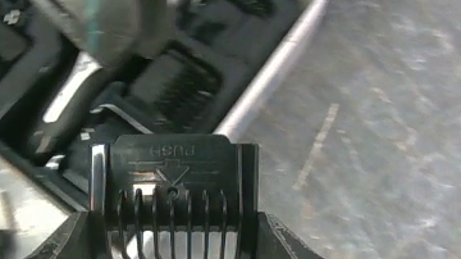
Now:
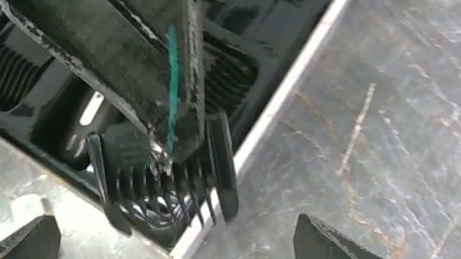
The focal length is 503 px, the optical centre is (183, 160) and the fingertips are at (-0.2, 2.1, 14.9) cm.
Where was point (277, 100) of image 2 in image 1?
[240, 112]
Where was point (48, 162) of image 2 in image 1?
[9, 156]
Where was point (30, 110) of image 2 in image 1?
out of view
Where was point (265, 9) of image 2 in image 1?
[236, 23]
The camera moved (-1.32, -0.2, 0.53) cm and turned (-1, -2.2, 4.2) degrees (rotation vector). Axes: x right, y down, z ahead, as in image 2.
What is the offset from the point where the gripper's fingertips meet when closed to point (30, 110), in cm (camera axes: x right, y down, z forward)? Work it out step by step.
Same point in image 1: out of view, so can't triangulate
Estimated depth: about 32.3 cm
Right of the camera = (x - centre x) * depth / focal length = (30 - 183) * 32.3 / 503 = -9.8 cm
Down from the camera = (y - centre y) * depth / focal length = (110 - 160) * 32.3 / 503 = -3.2 cm
From the fingertips = (right, down, depth) - fingertips = (-9.8, -3.2, 32.3) - (-0.2, 2.1, 14.9) = (-9.6, -5.3, 17.4) cm
Between the fingers? no
